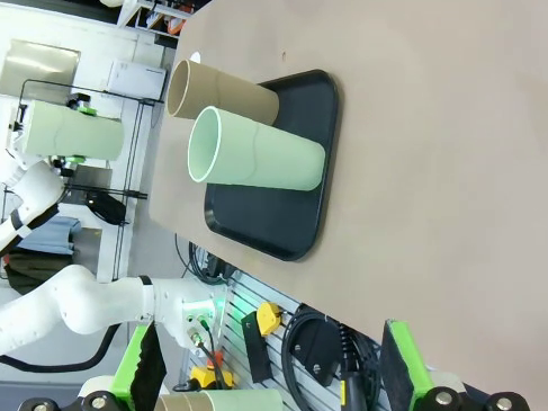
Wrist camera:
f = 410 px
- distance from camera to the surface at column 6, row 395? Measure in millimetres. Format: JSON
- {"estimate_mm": 3688}
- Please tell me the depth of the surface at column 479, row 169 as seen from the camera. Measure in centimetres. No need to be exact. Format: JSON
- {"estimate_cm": 34}
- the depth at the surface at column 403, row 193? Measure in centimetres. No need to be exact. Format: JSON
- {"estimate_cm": 41}
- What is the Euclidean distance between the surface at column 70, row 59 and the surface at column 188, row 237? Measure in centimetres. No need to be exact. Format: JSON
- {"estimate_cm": 369}
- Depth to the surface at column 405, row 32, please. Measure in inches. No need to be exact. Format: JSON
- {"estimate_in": 17}
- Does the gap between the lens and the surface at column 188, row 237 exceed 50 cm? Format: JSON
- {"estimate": true}
